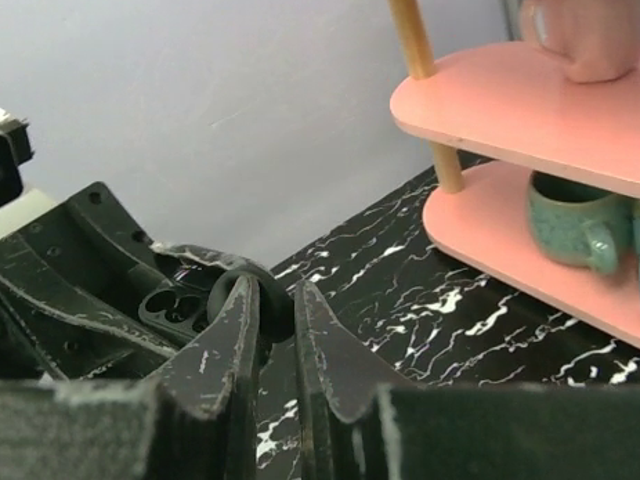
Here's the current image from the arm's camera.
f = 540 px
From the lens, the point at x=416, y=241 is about 72.0 centimetres away.
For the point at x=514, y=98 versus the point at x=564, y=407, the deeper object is the point at x=514, y=98.
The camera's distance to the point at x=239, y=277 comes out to 14.6 centimetres.
